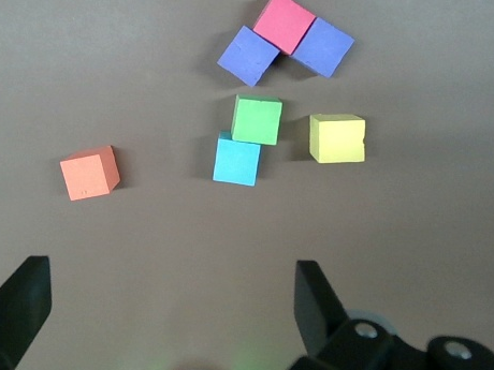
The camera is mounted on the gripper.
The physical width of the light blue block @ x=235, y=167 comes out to 5.8 cm.
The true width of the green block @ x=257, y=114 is 6.3 cm.
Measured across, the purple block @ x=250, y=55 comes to 5.9 cm.
